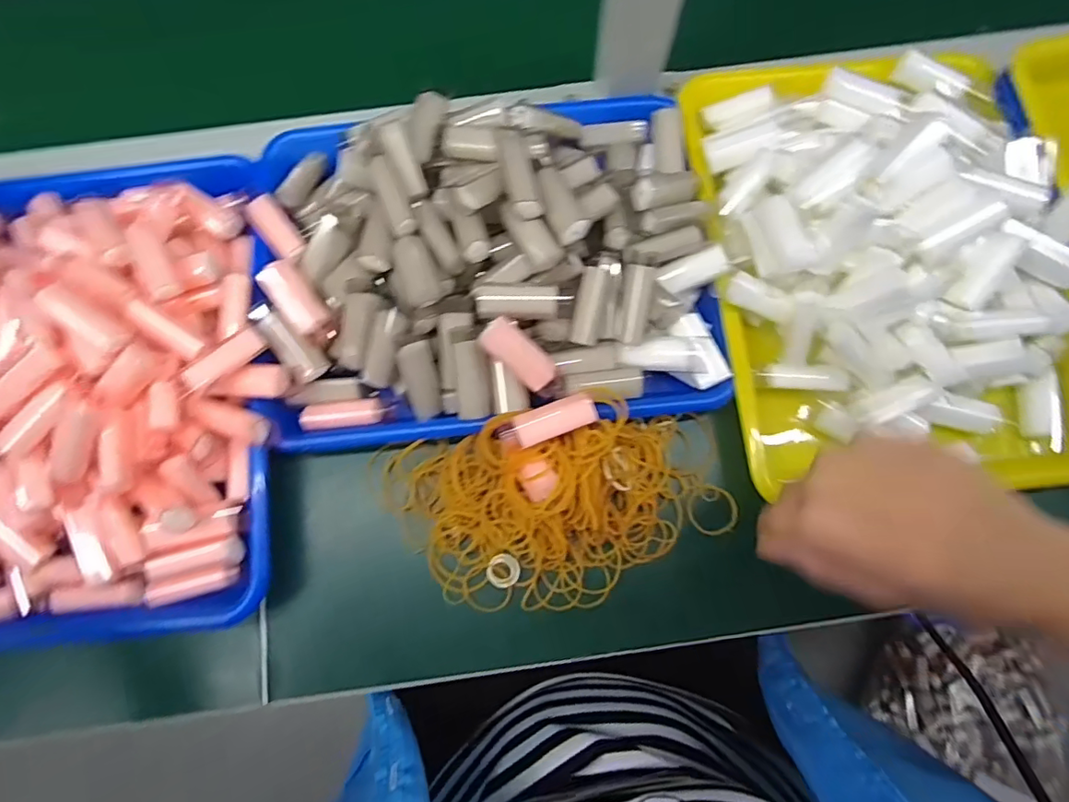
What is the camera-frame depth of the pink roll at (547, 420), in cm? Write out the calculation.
Edges: (499, 439), (594, 403)
Physical span parallel to the image plane ≈ 6.5 cm
Span in the image = √((594 - 499)² + (439 - 403)²) = 102 px
Focal length ≈ 540 px
Distance = focal length · physical span / span in the image = 540 · 6.5 / 102 = 34.4 cm
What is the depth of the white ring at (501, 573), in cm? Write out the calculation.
Edges: (503, 553), (503, 589)
Physical span parallel to the image plane ≈ 2.4 cm
Span in the image = 589 - 553 = 36 px
Distance = focal length · physical span / span in the image = 540 · 2.4 / 36 = 36.0 cm
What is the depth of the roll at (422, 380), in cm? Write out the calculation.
Edges: (410, 342), (429, 419)
Physical span parallel to the image plane ≈ 5.3 cm
Span in the image = √((429 - 410)² + (419 - 342)²) = 79 px
Distance = focal length · physical span / span in the image = 540 · 5.3 / 79 = 36.2 cm
